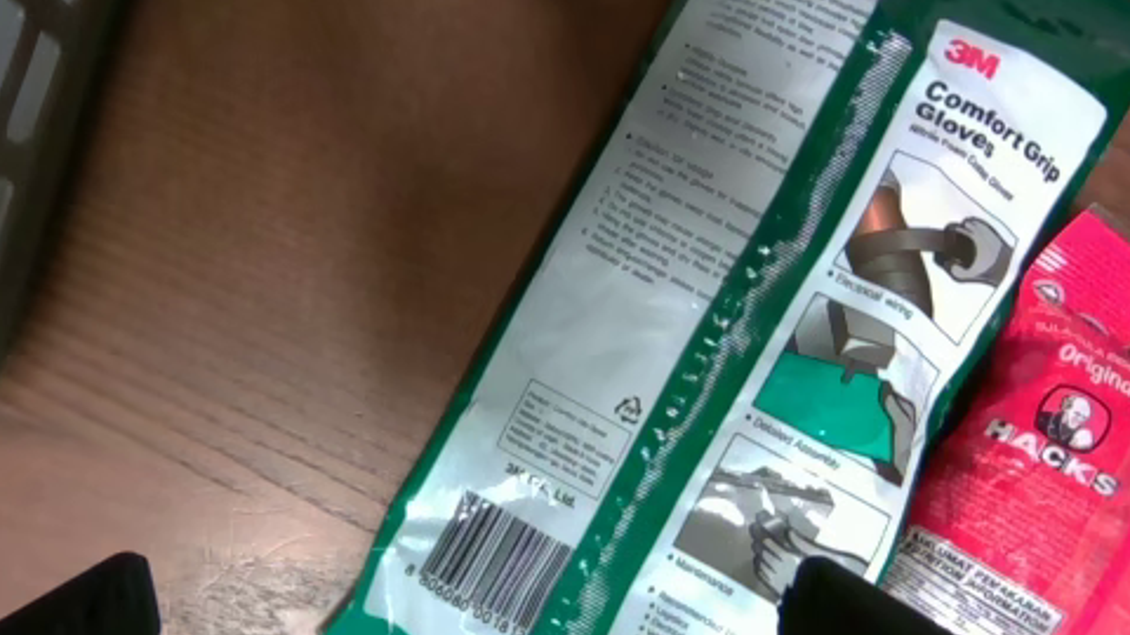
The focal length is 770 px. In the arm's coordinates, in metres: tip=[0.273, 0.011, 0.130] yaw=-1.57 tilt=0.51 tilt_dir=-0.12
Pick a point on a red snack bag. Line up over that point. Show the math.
Red snack bag: pixel (1053, 563)
Going straight down, the gripper lands at: (429, 463)
Error right in the picture ≈ 0.173 m
Error up in the picture ≈ -0.024 m
Picture right, in the arm's axes = (cos(yaw), sin(yaw)) = (cos(-1.57), sin(-1.57)) = (0.001, -1.000)
Picture up, in the arm's axes = (-sin(yaw), cos(yaw)) = (1.000, 0.001)
Move = error right · picture right + error up · picture up = 0.173 · (0.001, -1.000) + (-0.024) · (1.000, 0.001) = (-0.024, -0.173) m
Target = tip + move = (0.273, 0.011) + (-0.024, -0.173) = (0.249, -0.162) m
Distance to move = √((-0.024)² + (-0.173)²) = 0.175 m
Lined up already (within 0.02 m)? 0.175 ≥ 0.02, so no
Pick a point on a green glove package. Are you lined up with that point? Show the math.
Green glove package: pixel (895, 67)
Going straight down, the gripper lands at: (429, 463)
Error right in the picture ≈ 0.137 m
Error up in the picture ≈ 0.120 m
Picture right, in the arm's axes = (cos(yaw), sin(yaw)) = (cos(-1.57), sin(-1.57)) = (0.001, -1.000)
Picture up, in the arm's axes = (-sin(yaw), cos(yaw)) = (1.000, 0.001)
Move = error right · picture right + error up · picture up = 0.137 · (0.001, -1.000) + 0.120 · (1.000, 0.001) = (0.120, -0.137) m
Target = tip + move = (0.273, 0.011) + (0.120, -0.137) = (0.393, -0.126) m
Distance to move = √(0.120² + (-0.137)²) = 0.182 m
Lined up (within 0.02 m)? 0.182 ≥ 0.02, so no
